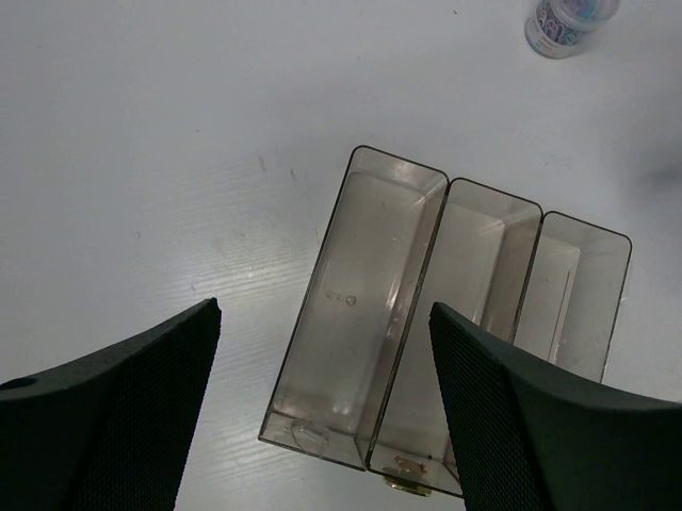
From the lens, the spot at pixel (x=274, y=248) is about 35.8 centimetres away.
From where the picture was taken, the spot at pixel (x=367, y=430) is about 34.8 centimetres away.
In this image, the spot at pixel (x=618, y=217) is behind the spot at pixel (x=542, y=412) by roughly 32.1 centimetres.
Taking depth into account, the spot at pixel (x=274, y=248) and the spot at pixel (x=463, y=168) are 18.4 centimetres apart.
